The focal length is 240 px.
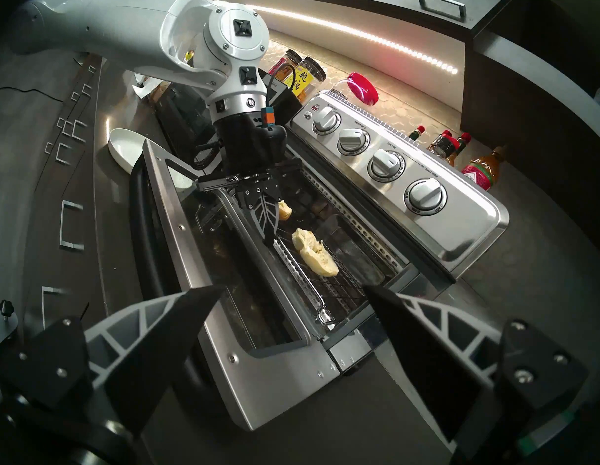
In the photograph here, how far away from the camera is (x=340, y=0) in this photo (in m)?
0.526

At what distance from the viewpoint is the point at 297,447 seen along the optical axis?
0.232m

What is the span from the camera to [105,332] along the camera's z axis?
64mm

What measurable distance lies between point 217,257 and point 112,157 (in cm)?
25.5

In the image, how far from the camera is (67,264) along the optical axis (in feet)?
0.926

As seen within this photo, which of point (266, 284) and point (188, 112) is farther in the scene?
point (188, 112)

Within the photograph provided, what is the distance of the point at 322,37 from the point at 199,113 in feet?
2.213

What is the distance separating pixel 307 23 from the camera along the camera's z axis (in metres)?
0.840

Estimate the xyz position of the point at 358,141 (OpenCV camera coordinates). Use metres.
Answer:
(0.088, -0.137, 0.352)

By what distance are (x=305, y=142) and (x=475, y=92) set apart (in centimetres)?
41.7

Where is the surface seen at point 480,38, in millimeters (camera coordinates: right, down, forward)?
(354, -374, 360)

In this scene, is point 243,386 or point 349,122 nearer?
point 243,386

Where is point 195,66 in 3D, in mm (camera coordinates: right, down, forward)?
(-123, -197, 254)

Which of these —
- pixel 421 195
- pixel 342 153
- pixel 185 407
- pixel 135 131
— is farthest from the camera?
pixel 135 131

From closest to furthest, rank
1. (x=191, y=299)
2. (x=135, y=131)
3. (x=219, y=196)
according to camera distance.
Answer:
(x=191, y=299) → (x=219, y=196) → (x=135, y=131)

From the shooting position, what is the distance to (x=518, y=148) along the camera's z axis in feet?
1.550

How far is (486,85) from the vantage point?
1.370 ft

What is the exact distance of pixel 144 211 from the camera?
0.291 m

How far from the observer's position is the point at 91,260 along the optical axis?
0.767ft

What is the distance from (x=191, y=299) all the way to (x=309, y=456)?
0.268 metres

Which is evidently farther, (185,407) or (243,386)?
(185,407)

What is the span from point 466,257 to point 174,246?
31.5 centimetres

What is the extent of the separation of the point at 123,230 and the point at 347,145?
0.337 meters
